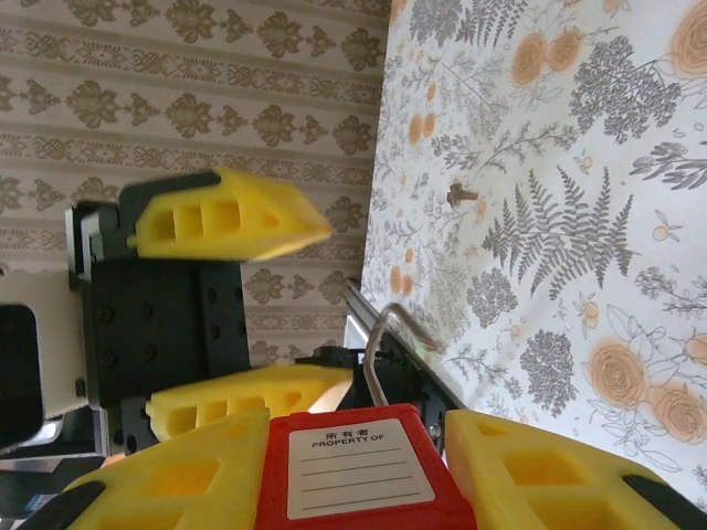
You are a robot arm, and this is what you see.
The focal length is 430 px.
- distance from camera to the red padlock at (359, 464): 8.7 centimeters
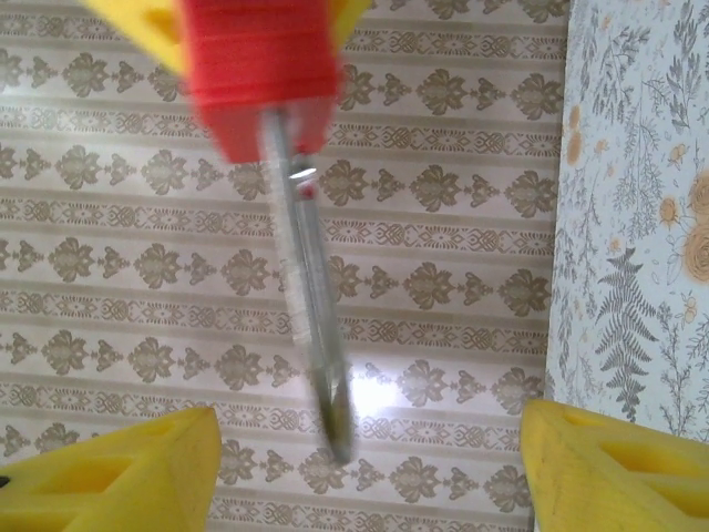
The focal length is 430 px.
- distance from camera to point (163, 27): 7.6 centimeters
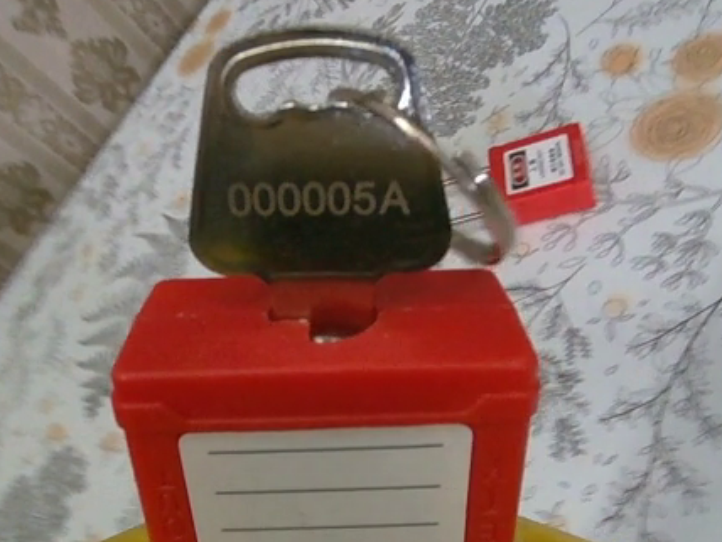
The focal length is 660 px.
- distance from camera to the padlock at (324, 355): 5.8 centimeters
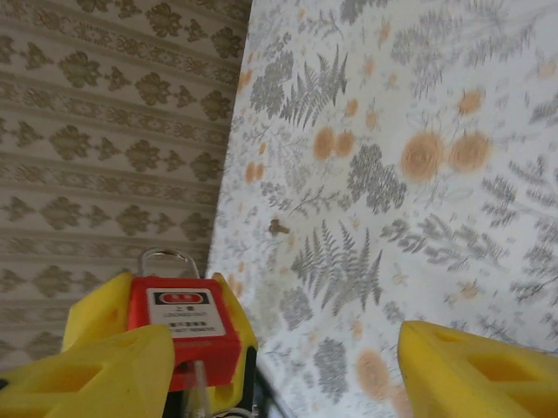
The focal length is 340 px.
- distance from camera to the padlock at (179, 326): 12.6 centimeters
